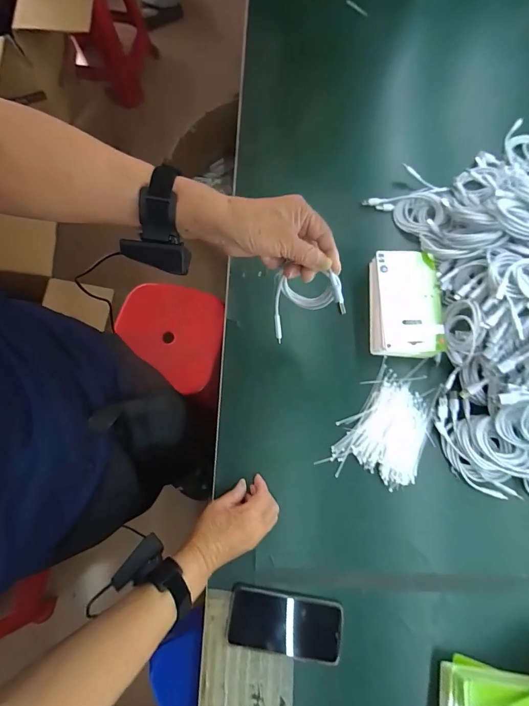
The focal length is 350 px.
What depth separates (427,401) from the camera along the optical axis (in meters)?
0.592

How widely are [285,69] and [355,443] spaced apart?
984 millimetres

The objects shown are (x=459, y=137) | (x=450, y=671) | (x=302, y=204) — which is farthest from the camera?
(x=459, y=137)

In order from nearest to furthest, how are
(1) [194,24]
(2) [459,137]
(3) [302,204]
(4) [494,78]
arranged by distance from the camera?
(3) [302,204] < (4) [494,78] < (2) [459,137] < (1) [194,24]

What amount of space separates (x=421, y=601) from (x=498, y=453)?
0.247m

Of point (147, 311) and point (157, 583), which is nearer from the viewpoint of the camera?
point (157, 583)

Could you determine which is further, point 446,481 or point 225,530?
point 446,481

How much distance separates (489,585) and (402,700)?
20.8cm

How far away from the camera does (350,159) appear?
107.6cm

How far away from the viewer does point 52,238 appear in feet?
3.648

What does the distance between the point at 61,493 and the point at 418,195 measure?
72.0 centimetres

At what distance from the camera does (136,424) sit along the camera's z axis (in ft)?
1.695

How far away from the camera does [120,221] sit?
36.4cm

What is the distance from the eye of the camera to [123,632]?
1.197 ft

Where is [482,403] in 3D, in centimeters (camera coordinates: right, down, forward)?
(35.5, 8.2, 57.4)

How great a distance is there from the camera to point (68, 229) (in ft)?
3.617

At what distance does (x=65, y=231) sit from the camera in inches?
43.43

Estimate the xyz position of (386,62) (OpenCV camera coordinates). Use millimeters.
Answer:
(298, -713, 867)

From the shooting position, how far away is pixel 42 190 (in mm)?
326

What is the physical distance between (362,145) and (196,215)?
907 mm

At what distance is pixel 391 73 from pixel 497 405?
85.8 centimetres

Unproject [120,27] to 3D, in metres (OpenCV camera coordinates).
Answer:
(-0.676, -1.524, 1.656)
